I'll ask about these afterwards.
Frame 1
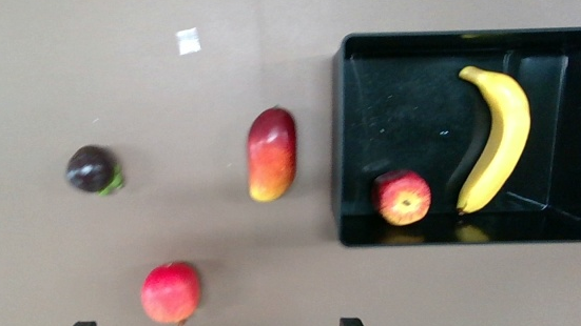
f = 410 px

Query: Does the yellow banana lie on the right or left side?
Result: right
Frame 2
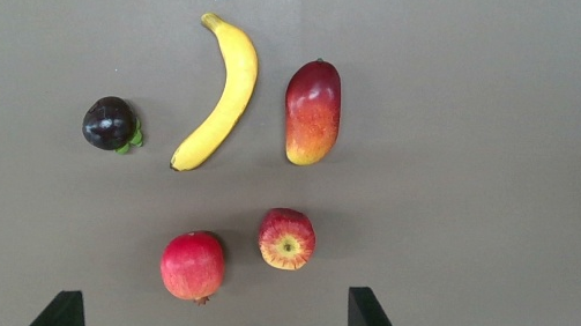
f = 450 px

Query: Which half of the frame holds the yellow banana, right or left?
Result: left
